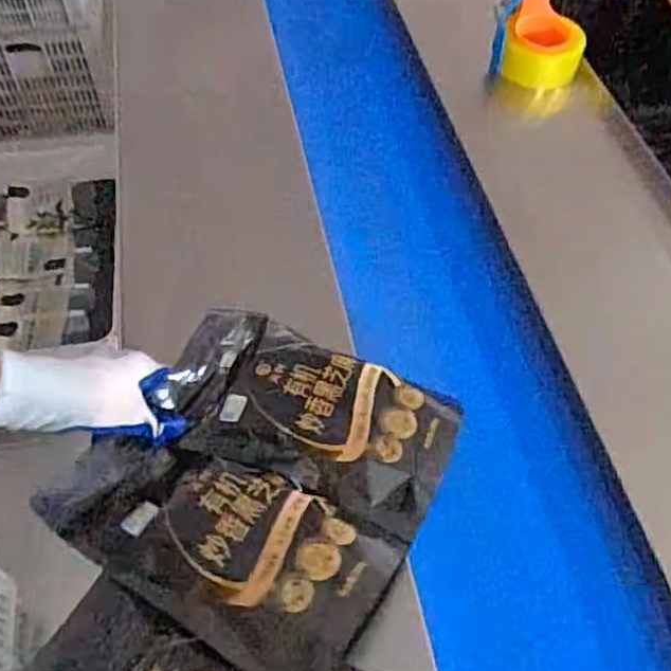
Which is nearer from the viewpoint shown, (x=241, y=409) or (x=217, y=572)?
(x=217, y=572)

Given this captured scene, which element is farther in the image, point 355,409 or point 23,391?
point 355,409

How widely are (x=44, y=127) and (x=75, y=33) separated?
306 millimetres

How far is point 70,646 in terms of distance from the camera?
1.615 feet

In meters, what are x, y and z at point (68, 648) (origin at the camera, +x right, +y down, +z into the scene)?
(-0.183, 0.215, 0.492)

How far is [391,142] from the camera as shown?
102.8cm

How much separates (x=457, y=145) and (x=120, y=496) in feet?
2.18

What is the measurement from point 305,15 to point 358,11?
81mm

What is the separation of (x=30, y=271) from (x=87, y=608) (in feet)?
3.77

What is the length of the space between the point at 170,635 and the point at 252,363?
0.22m

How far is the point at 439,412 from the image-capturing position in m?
0.60

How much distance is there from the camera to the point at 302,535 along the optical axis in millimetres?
519

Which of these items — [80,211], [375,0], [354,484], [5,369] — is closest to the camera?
[5,369]

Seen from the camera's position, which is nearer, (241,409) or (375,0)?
(241,409)

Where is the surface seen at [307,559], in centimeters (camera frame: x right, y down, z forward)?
(-2.0, 15.9, 50.2)

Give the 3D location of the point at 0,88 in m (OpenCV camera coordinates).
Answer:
(-0.869, -0.642, 1.860)

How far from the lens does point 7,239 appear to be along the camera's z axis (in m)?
1.50

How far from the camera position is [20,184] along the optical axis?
1.58 m

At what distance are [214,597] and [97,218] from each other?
49.30 inches

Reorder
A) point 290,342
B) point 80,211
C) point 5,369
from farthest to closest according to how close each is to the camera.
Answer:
point 80,211
point 290,342
point 5,369

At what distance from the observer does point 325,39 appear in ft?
3.42

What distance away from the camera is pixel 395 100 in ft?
3.35

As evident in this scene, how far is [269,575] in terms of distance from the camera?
0.49 m
